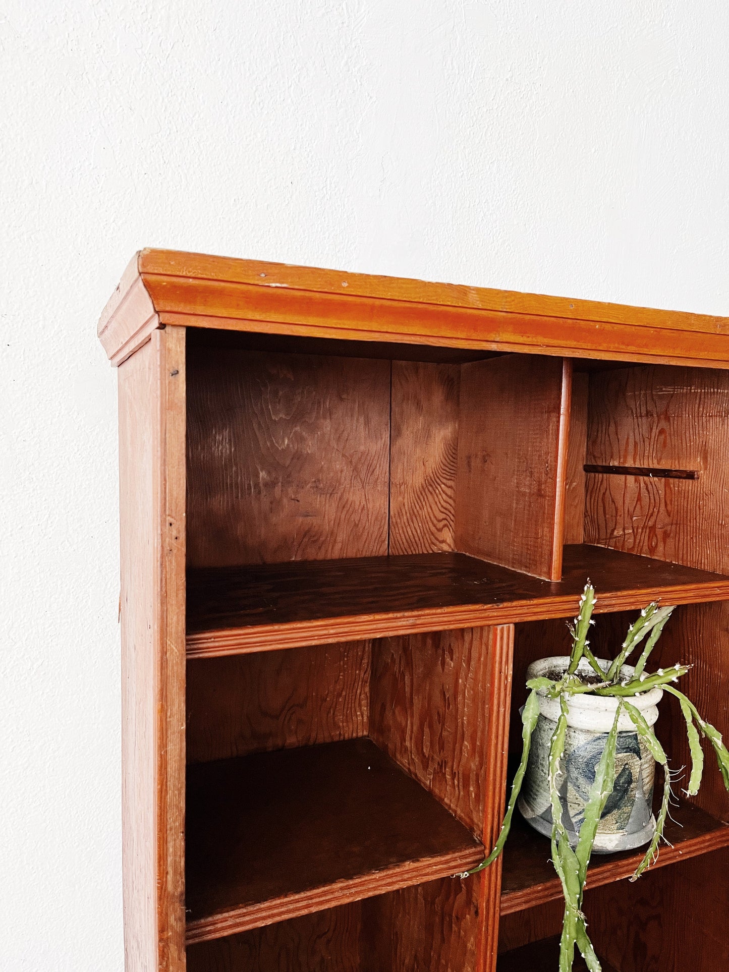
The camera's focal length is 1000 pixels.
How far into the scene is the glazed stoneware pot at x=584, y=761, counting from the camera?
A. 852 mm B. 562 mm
A. 852 mm

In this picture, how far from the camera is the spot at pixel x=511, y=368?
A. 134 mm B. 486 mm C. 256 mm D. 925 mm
D. 925 mm

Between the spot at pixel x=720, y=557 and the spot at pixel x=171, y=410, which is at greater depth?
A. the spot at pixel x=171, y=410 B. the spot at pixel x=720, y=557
B. the spot at pixel x=720, y=557

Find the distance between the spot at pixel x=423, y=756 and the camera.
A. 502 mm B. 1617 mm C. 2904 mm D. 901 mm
D. 901 mm

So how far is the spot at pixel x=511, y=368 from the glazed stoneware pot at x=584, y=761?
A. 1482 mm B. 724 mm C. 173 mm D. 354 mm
D. 354 mm

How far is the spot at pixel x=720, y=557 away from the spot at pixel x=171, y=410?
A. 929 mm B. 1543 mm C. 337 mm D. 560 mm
D. 560 mm

